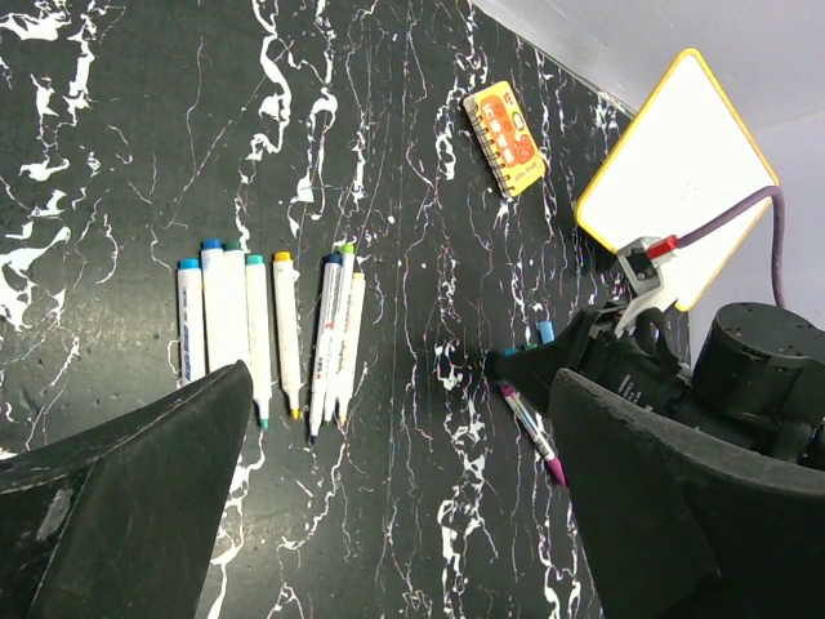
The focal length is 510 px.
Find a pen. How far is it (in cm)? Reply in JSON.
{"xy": [333, 261], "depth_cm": 36.7}
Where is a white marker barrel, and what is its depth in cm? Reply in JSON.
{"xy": [255, 270], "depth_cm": 32.5}
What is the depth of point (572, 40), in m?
0.598
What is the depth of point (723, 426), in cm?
31.2
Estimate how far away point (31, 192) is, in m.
0.260
